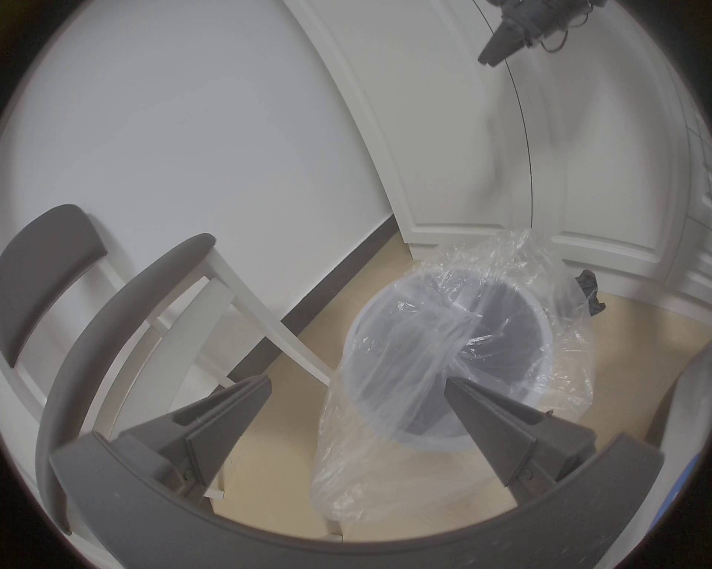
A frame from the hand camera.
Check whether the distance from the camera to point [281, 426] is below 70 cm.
yes

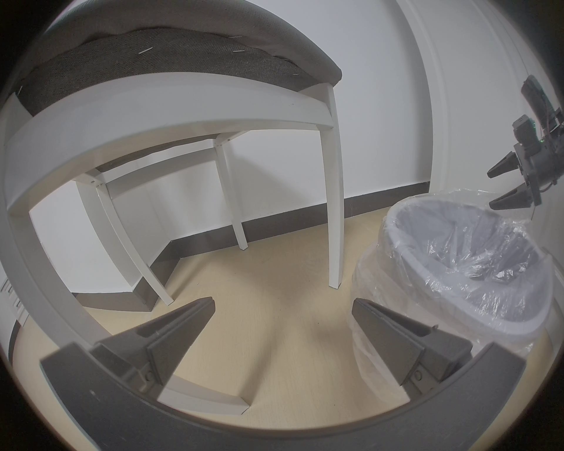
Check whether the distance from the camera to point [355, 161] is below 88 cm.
yes

